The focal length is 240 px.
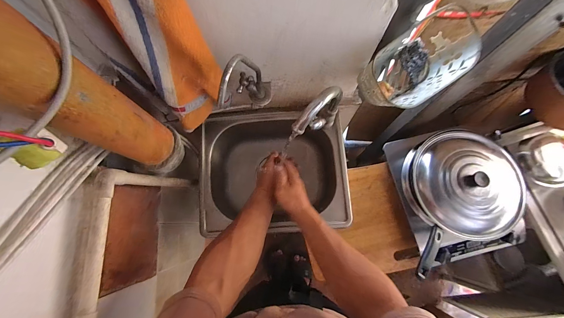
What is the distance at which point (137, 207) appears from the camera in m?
0.478

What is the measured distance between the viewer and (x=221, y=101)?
32.0cm

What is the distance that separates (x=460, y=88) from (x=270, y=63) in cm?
44.3

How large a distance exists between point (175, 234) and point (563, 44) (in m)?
1.086

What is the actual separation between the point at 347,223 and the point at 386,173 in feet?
1.164

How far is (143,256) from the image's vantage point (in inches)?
18.87

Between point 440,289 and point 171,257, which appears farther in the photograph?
point 440,289

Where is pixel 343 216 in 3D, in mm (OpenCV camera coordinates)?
(143, 132, 558)

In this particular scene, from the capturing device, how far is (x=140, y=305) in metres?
0.452

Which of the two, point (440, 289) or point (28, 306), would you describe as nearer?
point (28, 306)

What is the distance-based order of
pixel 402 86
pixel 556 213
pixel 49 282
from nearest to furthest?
pixel 49 282, pixel 402 86, pixel 556 213

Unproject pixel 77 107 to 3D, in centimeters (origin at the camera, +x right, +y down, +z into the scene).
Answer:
(-20.4, -5.2, 24.1)

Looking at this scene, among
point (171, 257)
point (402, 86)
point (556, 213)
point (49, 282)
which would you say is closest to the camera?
point (49, 282)

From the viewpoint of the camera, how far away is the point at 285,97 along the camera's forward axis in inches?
22.80

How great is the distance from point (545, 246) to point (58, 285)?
1152 mm

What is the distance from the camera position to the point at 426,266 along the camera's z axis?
0.593 metres

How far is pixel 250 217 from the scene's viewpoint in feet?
1.496

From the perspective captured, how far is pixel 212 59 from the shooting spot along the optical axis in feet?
1.258

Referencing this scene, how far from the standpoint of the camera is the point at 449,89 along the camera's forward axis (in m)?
0.560

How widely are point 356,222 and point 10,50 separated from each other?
818 mm

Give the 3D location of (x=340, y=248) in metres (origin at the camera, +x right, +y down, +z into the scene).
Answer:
(0.101, 0.155, 0.418)

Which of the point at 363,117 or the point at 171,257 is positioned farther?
the point at 363,117

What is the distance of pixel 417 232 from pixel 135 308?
2.400 feet
